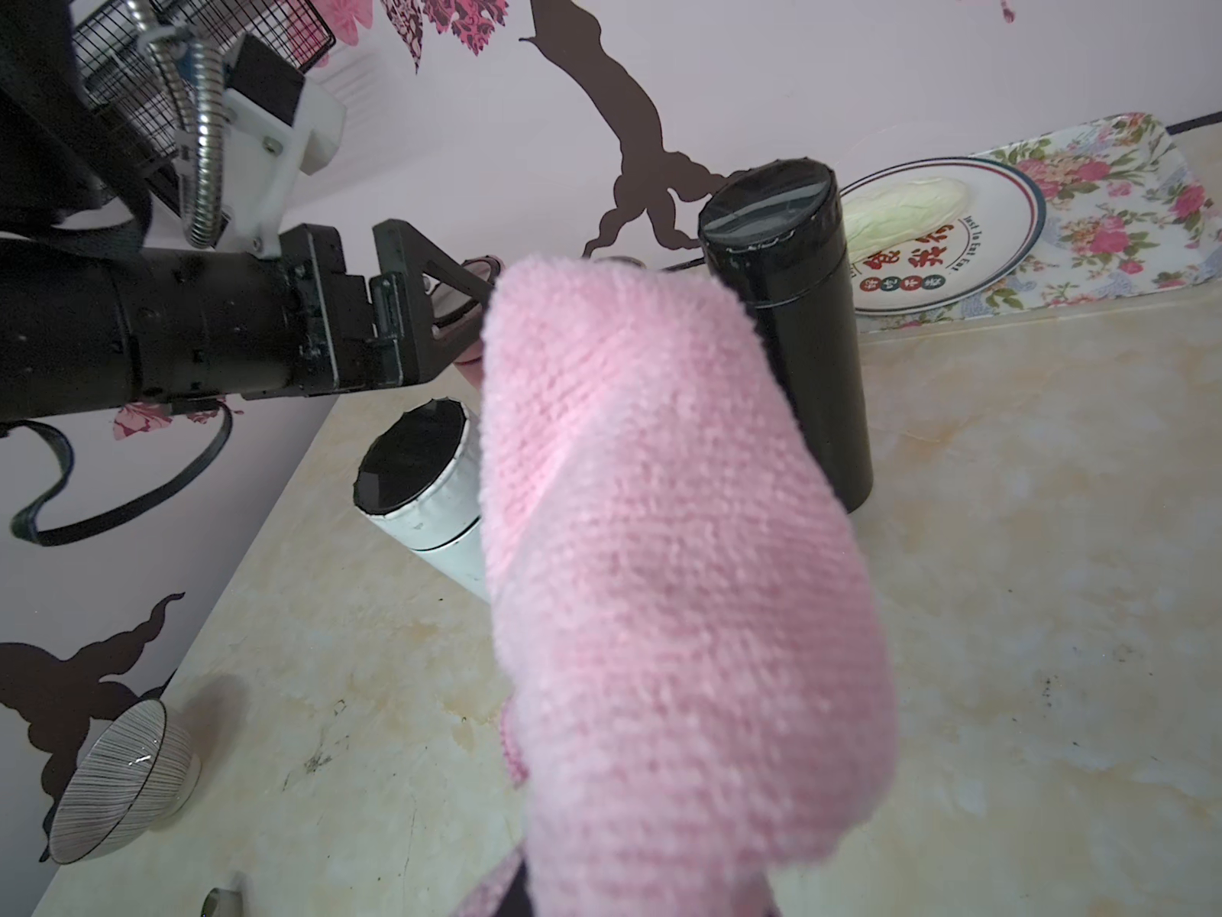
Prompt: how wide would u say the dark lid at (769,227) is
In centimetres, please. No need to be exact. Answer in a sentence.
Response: Side to side, the width of the dark lid at (769,227) is about 6 centimetres.

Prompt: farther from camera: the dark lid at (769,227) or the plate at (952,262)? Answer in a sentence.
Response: In terms of distance to the camera, between the dark lid at (769,227) and the plate at (952,262) the larger belongs to the plate.

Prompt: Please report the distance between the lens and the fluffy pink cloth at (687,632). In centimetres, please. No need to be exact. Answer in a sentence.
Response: The camera sees the fluffy pink cloth at (687,632) at a depth of 5 centimetres.

